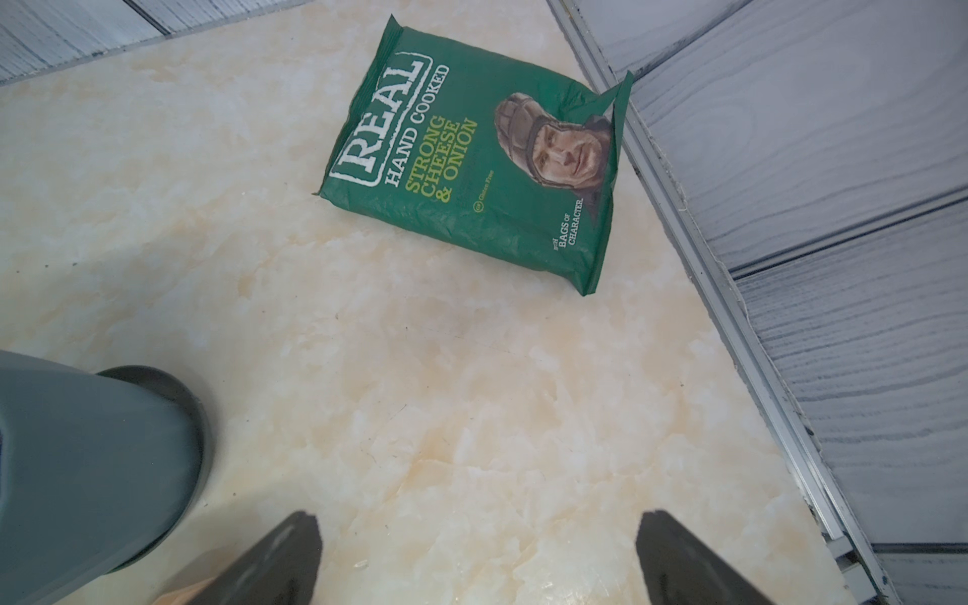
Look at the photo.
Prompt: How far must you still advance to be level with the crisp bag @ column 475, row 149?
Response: 252 millimeters.

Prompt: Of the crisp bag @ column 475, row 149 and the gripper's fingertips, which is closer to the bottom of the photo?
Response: The gripper's fingertips.

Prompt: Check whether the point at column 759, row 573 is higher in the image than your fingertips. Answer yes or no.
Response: No.

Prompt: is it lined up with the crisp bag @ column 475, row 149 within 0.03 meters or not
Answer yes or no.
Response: No.

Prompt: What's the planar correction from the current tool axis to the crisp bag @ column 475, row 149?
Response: Left by 6 millimeters and up by 76 millimeters.

